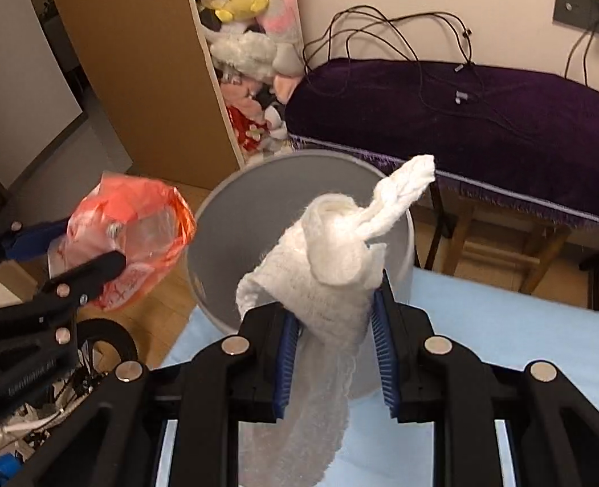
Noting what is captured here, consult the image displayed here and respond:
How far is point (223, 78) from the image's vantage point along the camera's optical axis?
0.755 meters

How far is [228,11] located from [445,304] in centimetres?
70.4

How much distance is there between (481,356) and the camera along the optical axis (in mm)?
475

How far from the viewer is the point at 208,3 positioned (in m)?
0.590

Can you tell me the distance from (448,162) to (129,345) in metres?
1.009

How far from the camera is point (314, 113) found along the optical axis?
0.725 m

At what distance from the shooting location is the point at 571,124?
490 mm

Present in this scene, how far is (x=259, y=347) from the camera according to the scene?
83 millimetres

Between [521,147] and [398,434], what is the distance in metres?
0.525

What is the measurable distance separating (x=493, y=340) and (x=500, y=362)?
0.040 meters

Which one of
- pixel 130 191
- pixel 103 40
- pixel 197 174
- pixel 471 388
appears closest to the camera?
pixel 471 388

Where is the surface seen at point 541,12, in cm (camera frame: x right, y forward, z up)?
(50.7, 48.5, 47.2)

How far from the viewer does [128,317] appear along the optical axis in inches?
48.36

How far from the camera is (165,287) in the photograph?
128.2 centimetres

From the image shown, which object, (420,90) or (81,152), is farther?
(81,152)

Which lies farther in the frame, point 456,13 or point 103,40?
point 103,40

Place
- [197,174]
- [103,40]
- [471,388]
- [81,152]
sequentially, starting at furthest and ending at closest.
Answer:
[81,152] > [197,174] > [103,40] > [471,388]

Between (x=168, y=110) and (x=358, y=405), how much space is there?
3.888ft

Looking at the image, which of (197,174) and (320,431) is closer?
(320,431)

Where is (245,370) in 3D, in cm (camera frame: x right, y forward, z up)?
(-1.3, 7.8, -3.0)

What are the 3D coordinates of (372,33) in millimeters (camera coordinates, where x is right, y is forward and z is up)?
(174, 740, 516)

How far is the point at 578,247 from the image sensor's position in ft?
3.089

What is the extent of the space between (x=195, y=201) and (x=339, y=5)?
3.508ft
